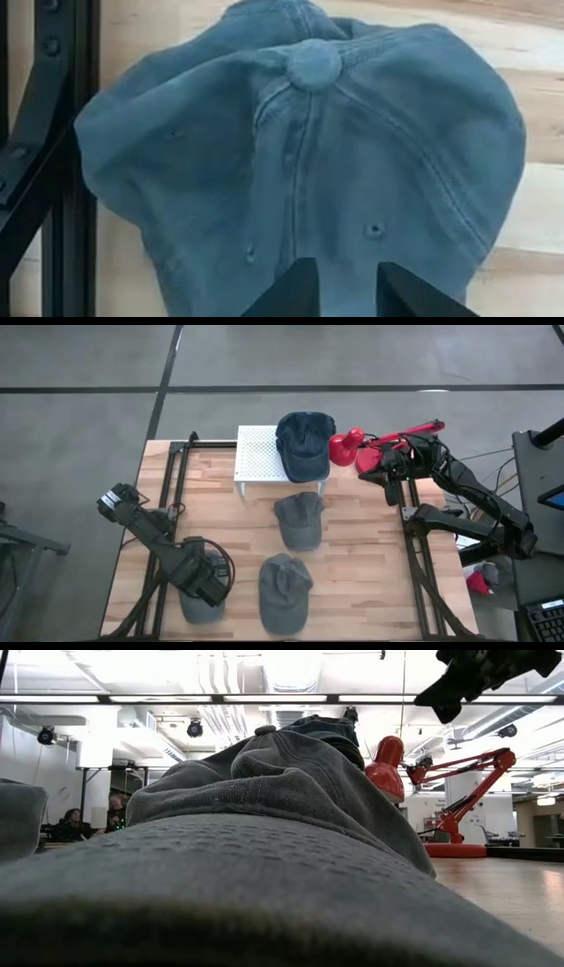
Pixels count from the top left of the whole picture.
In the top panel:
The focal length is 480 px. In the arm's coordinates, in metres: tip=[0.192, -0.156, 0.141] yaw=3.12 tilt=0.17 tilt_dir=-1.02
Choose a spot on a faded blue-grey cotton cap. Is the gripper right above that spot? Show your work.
Faded blue-grey cotton cap: at (317, 179)
Spot straight below the gripper: (353, 198)
Offset right in the image ≈ -0.014 m
Offset up in the image ≈ 0.008 m
Image right, in the arm's axes = (cos(yaw), sin(yaw)) = (cos(3.12), sin(3.12)) = (-1.000, 0.022)
Image up, in the arm's axes = (-sin(yaw), cos(yaw)) = (-0.022, -1.000)
Move = offset right · image right + offset up · image up = -0.014 · (-1.000, 0.022) + 0.008 · (-0.022, -1.000) = (0.014, -0.008) m
Target = tip + move = (0.192, -0.156) + (0.014, -0.008) = (0.206, -0.164) m
Length of the move = √(0.014² + (-0.008)²) = 0.016 m
Lined up (within 0.02 m)? 0.016 < 0.02, so yes
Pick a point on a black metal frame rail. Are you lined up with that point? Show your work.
Black metal frame rail: at (4, 179)
Spot straight below the gripper: (353, 198)
Offset right in the image ≈ -0.166 m
Offset up in the image ≈ 0.003 m
Image right, in the arm's axes = (cos(yaw), sin(yaw)) = (cos(3.12), sin(3.12)) = (-1.000, 0.022)
Image up, in the arm's axes = (-sin(yaw), cos(yaw)) = (-0.022, -1.000)
Move = offset right · image right + offset up · image up = -0.166 · (-1.000, 0.022) + 0.003 · (-0.022, -1.000) = (0.166, -0.007) m
Target = tip + move = (0.192, -0.156) + (0.166, -0.007) = (0.358, -0.163) m
Length of the move = √(0.166² + (-0.007)²) = 0.166 m
Lined up (within 0.02 m)? 0.166 ≥ 0.02, so no
